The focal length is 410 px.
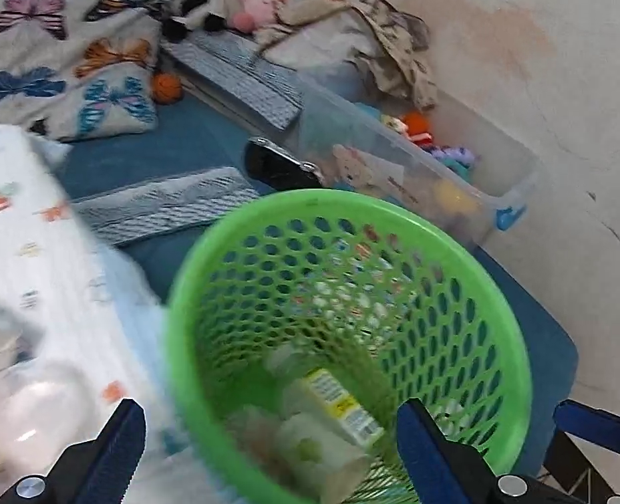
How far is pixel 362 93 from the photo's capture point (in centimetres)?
84.1

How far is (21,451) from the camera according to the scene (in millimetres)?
158

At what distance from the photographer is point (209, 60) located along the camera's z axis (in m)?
0.989

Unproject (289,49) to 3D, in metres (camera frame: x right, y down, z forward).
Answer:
(-0.036, -0.467, 0.867)

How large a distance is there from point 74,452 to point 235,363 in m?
0.371

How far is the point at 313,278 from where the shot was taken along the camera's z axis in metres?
0.406

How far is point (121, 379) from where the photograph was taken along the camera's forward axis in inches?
7.97

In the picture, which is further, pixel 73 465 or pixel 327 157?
pixel 327 157

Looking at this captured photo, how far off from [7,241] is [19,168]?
0.316ft

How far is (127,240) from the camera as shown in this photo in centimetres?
66.9

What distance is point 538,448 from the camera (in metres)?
0.573

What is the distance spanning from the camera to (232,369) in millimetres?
439

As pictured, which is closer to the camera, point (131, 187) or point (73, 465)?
point (73, 465)

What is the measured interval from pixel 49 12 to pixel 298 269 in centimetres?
95.2

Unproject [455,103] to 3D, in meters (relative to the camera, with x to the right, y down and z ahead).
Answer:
(0.318, -0.323, 0.811)

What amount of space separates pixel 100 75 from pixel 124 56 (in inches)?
4.03

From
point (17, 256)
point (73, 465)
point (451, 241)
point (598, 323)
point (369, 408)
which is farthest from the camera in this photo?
point (598, 323)

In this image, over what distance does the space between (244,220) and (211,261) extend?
0.045 metres

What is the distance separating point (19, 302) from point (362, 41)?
2.713 ft

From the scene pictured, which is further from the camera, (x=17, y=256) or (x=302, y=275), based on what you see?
(x=302, y=275)

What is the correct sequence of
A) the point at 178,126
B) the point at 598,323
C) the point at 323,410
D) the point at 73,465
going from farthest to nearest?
the point at 178,126 > the point at 598,323 > the point at 323,410 > the point at 73,465

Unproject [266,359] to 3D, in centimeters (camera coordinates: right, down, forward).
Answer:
(-5.0, 12.3, 46.1)

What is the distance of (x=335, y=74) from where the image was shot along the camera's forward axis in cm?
78.3
